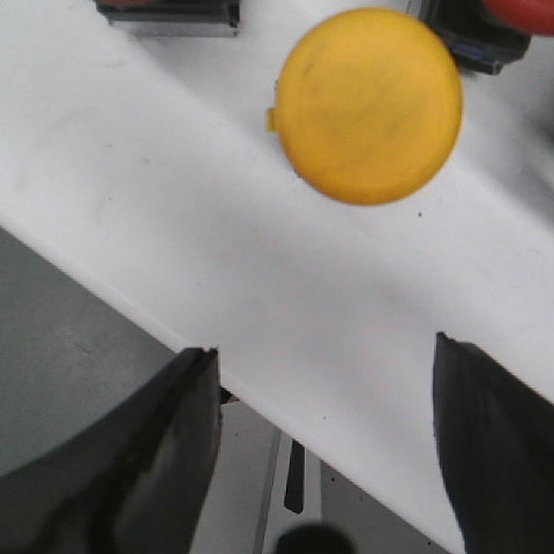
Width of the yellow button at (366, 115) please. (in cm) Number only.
3.9
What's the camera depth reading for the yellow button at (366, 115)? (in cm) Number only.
11.4
